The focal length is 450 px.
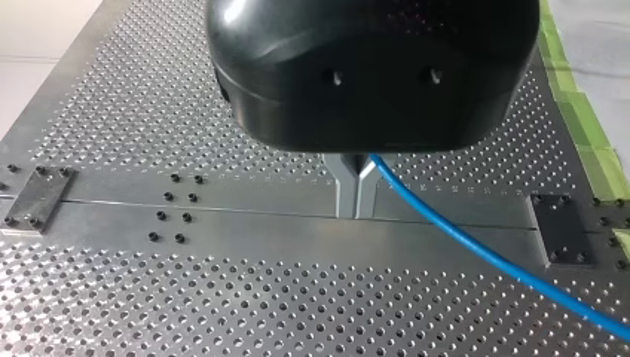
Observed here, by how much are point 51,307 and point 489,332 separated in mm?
447

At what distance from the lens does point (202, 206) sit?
0.55 m

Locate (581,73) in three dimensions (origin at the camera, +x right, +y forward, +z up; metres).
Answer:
(0.424, 0.734, 0.193)

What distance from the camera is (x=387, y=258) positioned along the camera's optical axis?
19.98 inches

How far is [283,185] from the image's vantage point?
574mm

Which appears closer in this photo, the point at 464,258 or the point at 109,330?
the point at 109,330

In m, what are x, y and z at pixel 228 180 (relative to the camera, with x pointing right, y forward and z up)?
(-0.118, 0.578, 0.015)

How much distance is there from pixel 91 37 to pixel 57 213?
0.38 m

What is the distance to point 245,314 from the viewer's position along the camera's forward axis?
0.46 meters

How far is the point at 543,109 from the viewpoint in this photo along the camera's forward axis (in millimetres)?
672

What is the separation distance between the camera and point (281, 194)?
564 millimetres

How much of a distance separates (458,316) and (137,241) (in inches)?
14.25

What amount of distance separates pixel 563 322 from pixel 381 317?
186 millimetres

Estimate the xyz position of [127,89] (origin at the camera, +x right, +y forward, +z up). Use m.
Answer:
(-0.294, 0.690, 0.156)

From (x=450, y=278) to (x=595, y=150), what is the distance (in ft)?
1.00

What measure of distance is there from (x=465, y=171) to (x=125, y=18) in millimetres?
654

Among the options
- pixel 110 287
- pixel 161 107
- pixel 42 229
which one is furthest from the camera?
pixel 161 107

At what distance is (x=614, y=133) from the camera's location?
25.30 inches

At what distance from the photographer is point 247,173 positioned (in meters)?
0.59

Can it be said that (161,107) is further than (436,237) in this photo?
Yes

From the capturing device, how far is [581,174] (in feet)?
1.94

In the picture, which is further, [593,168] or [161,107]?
[161,107]

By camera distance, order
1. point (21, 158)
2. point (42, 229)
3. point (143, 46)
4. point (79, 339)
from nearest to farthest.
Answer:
point (79, 339)
point (42, 229)
point (21, 158)
point (143, 46)
